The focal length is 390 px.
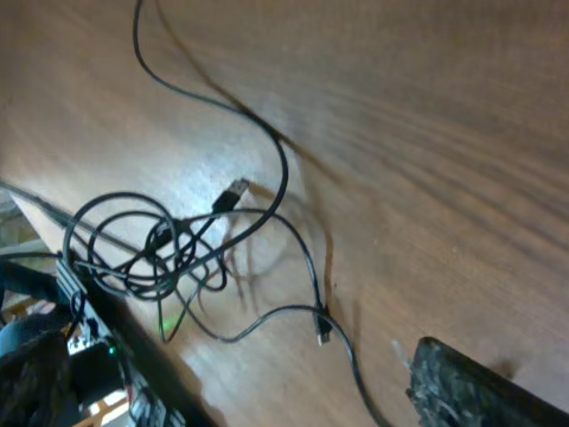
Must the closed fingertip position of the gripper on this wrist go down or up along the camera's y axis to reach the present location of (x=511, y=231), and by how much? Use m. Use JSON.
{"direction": "up", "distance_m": 0.026}

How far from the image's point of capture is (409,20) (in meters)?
0.195

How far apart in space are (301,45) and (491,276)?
0.538ft

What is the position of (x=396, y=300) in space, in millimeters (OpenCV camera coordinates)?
(64, 51, 232)

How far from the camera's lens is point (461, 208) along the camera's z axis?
0.651 feet

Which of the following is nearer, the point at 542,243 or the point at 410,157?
the point at 542,243

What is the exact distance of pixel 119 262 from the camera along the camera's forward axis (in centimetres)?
45.6

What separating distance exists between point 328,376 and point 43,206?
1.766ft

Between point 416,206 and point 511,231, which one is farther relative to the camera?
point 416,206

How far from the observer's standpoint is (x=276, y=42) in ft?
0.803

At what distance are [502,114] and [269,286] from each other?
0.614ft

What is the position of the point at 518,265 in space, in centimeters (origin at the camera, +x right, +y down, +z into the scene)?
(10.7, 2.4, 18.9)

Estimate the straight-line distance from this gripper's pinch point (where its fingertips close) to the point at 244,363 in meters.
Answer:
0.263

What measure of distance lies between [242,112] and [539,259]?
19.4 cm

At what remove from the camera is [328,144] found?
0.237m

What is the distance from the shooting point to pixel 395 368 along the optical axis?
24.2cm

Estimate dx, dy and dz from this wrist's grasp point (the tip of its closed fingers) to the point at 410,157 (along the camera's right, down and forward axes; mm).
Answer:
(75, -64, 114)

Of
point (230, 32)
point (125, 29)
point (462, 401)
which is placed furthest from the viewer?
point (125, 29)

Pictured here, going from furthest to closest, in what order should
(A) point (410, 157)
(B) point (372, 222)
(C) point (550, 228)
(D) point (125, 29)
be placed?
(D) point (125, 29) → (B) point (372, 222) → (A) point (410, 157) → (C) point (550, 228)

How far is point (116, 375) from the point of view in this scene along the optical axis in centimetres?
42.2

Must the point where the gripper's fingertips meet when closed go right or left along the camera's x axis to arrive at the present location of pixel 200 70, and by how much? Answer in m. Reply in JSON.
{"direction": "left", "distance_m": 0.055}

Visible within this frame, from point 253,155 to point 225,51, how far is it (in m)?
0.077

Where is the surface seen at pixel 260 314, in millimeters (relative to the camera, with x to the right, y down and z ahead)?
(-20, 82, 310)

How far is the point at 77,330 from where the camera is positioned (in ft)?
1.708

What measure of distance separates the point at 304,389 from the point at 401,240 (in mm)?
150

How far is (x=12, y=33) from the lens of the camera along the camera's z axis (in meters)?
0.528
